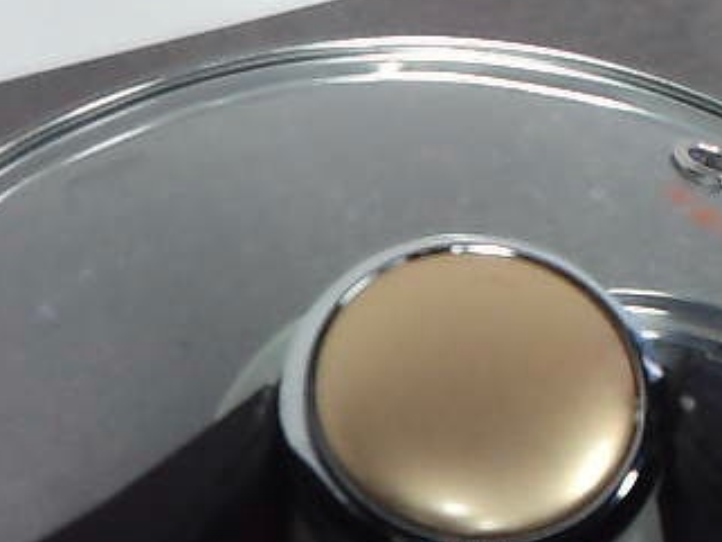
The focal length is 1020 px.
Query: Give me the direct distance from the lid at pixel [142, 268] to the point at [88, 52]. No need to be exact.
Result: approximately 61cm
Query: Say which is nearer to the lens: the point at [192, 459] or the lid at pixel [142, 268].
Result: the point at [192, 459]
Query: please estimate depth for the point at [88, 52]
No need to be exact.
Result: approximately 75cm
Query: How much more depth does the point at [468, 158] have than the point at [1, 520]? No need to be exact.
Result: approximately 4cm
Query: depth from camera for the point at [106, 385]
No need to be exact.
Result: approximately 17cm
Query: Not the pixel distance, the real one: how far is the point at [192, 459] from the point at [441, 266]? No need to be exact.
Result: approximately 3cm
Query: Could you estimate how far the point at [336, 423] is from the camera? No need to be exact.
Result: approximately 11cm
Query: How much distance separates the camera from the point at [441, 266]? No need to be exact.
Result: approximately 12cm
